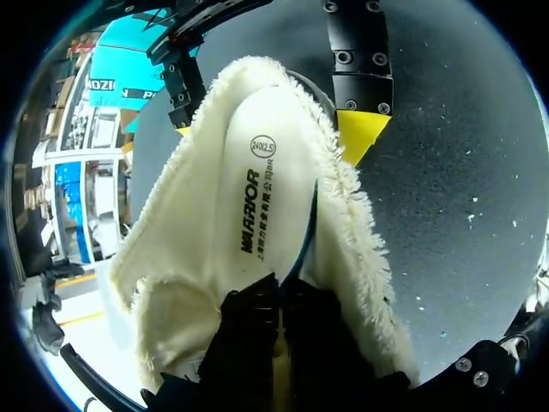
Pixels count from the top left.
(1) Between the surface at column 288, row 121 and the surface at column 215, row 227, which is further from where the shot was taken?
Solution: The surface at column 215, row 227
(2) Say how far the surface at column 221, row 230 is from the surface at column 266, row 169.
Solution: 0.051 metres
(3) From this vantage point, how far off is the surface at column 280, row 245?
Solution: 0.103 metres
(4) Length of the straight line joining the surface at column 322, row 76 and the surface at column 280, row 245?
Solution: 0.110 metres
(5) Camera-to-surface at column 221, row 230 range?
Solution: 0.116 metres
